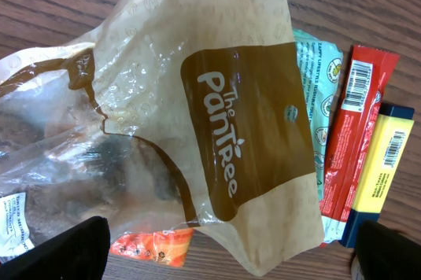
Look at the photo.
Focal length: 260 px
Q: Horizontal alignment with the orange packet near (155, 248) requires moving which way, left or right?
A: left
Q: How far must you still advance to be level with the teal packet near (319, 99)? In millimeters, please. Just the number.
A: 63
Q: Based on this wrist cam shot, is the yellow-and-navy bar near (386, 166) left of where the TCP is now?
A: nope
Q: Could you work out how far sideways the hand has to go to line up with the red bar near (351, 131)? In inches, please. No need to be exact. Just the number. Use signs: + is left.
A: -3
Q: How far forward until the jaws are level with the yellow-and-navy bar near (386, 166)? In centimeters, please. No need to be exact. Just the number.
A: 9
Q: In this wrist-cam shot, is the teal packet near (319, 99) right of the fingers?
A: yep
